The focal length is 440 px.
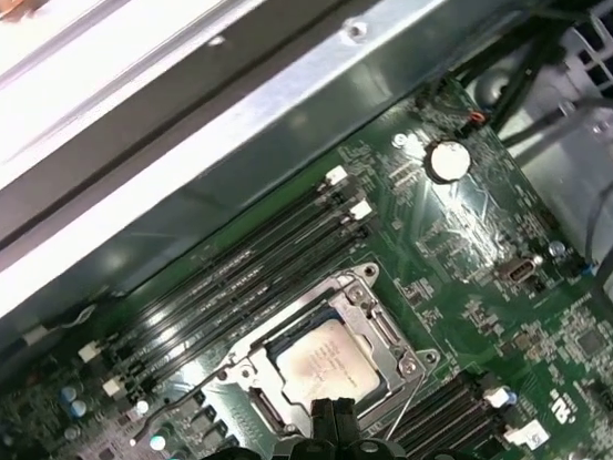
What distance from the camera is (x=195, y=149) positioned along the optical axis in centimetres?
7.9

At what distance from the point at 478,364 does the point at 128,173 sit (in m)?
0.213

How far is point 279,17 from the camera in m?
0.079

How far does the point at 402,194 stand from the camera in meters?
0.233

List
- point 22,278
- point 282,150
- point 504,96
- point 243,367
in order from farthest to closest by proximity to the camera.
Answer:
point 504,96, point 243,367, point 282,150, point 22,278

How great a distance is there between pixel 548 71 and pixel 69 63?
10.66 inches

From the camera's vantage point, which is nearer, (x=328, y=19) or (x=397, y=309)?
(x=328, y=19)

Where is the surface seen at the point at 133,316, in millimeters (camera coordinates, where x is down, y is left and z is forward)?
(45, 90, 227)

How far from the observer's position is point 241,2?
0.813 ft

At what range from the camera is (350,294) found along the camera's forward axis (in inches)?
8.88

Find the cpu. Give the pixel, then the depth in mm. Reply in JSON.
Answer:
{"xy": [326, 363], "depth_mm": 222}

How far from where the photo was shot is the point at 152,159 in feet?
0.259

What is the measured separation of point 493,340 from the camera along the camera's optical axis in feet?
0.760

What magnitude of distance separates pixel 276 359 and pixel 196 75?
0.564 ft

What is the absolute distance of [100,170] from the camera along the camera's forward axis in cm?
7.8

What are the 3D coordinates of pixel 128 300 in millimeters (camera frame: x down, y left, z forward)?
(37, 94, 229)

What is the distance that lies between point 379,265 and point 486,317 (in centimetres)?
6.4
